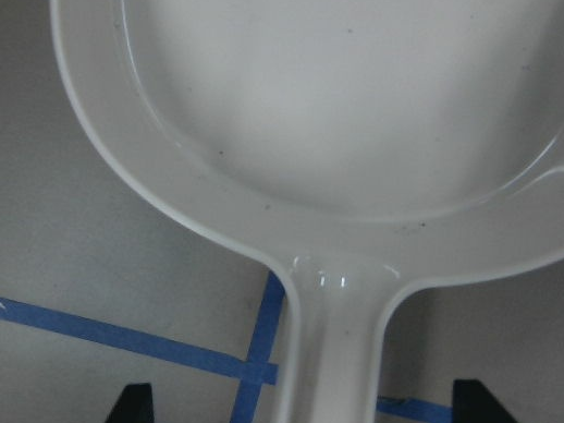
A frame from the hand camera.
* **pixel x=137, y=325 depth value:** 8.7 inches.
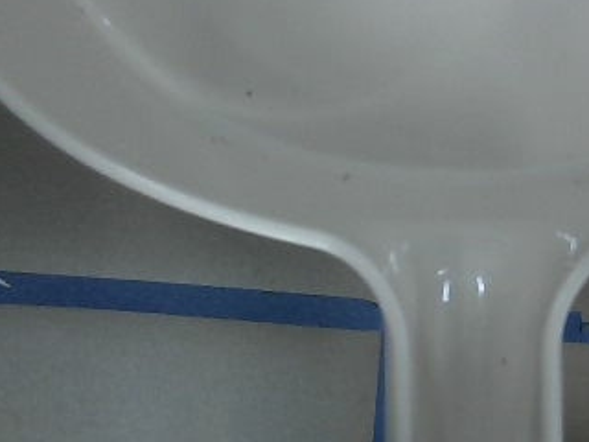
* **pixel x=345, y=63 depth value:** 8.2 inches.
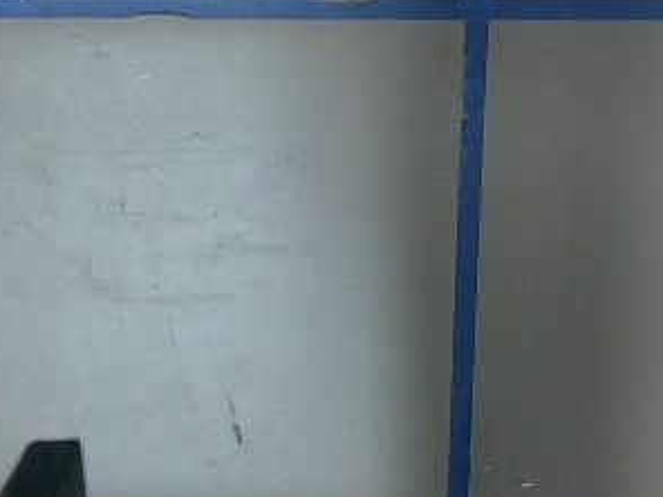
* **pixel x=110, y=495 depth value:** 19.4 inches.
